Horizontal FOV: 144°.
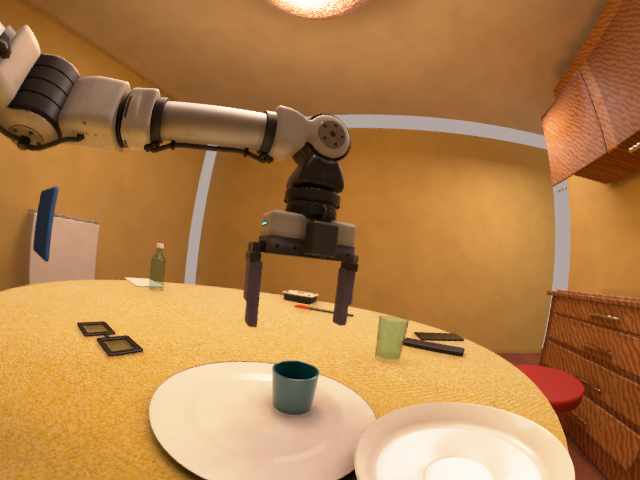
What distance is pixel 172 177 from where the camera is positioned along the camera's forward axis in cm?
285.3

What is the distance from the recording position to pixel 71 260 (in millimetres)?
1270

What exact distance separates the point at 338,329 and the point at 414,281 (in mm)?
2290

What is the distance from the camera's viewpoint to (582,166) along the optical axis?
1.090 m

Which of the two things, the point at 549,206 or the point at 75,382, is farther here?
the point at 549,206

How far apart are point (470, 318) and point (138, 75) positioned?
15.664ft

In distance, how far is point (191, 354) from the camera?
390mm

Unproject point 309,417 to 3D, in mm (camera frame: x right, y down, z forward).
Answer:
(-13, 220, 263)

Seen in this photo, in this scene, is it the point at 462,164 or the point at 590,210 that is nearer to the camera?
the point at 590,210

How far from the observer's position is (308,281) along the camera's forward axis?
3.123 metres

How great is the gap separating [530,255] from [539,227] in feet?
1.264

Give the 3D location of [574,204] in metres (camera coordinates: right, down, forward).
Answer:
(2.532, -0.353, 1.614)

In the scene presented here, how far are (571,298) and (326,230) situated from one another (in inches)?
71.70

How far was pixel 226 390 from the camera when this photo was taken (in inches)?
11.56

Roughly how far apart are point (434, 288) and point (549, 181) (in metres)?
2.192

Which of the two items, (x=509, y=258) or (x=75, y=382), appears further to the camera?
(x=509, y=258)

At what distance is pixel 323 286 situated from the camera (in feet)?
10.048

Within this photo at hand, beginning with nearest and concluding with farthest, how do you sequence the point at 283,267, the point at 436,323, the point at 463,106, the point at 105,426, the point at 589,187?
the point at 105,426
the point at 589,187
the point at 463,106
the point at 436,323
the point at 283,267

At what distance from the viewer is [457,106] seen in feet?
7.293

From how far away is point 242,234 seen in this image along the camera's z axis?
3.467 meters

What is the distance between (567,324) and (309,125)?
6.291ft

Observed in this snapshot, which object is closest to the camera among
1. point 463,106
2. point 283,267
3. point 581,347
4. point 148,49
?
point 581,347

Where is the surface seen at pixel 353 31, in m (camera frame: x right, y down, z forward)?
(0.265, -1.647, 1.531)
